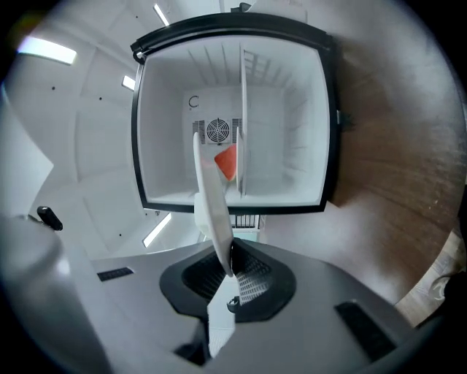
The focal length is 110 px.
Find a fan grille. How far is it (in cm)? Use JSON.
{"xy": [217, 128], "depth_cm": 36.9}
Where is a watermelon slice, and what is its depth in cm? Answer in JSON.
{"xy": [226, 160], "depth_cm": 26.0}
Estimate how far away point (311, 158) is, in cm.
24.4
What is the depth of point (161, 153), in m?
0.281
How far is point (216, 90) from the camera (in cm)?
32.9
